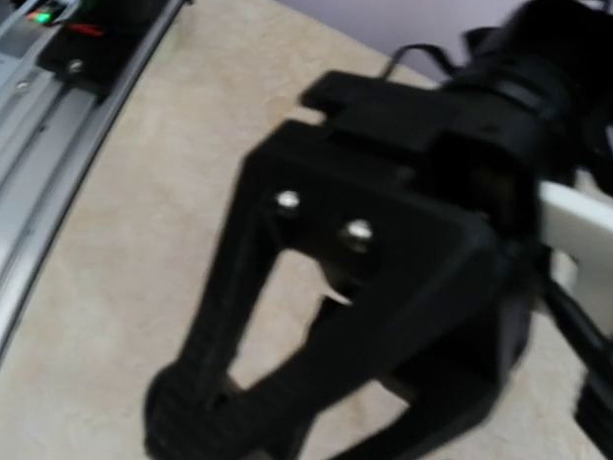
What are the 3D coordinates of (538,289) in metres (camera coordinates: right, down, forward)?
(0.063, 0.016, 0.130)

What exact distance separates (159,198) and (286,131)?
0.269 metres

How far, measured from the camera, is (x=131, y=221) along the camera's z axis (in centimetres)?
35.1

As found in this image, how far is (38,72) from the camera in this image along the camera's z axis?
14.83 inches

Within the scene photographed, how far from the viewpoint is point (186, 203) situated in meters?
0.380

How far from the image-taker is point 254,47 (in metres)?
0.524

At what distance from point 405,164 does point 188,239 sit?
280 millimetres

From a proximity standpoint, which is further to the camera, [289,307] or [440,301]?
[289,307]

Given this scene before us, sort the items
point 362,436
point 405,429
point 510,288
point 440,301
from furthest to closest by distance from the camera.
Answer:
1. point 362,436
2. point 405,429
3. point 510,288
4. point 440,301

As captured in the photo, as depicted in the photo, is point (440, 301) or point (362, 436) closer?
point (440, 301)

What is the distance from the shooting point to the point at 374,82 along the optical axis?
4.78 inches

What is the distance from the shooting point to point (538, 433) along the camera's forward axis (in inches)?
16.39

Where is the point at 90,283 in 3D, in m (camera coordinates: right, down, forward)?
(-0.141, 0.035, 0.313)

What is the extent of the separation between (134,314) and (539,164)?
275mm

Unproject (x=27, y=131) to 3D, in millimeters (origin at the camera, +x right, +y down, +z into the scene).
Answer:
(-210, -74, 347)

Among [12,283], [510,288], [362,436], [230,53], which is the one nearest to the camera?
[510,288]

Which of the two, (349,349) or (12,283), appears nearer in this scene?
(349,349)

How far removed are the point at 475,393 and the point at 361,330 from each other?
7.0 centimetres

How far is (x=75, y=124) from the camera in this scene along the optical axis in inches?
14.60

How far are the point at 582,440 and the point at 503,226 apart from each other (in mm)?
443

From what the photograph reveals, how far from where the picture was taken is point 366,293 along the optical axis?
0.307 ft

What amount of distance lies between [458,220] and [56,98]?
0.382 meters

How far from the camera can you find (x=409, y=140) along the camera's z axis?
10.4cm
